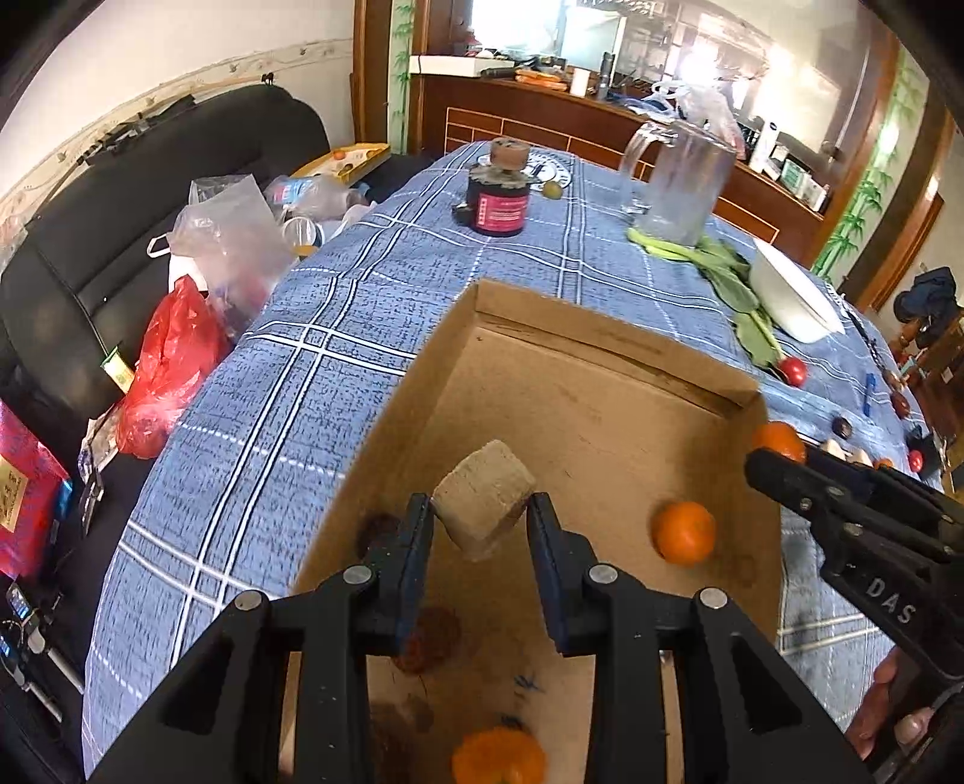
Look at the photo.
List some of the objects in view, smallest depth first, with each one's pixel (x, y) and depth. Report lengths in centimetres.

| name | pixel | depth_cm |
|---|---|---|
| orange fruit | [779, 436] | 12.6 |
| orange fruit | [684, 532] | 14.9 |
| cardboard box | [617, 421] | 21.0 |
| red tomato | [794, 371] | 24.1 |
| clear plastic pitcher | [693, 166] | 26.7 |
| green leafy vegetable | [727, 271] | 31.6 |
| clear plastic bag | [234, 240] | 45.5 |
| clear plastic bag | [201, 190] | 46.0 |

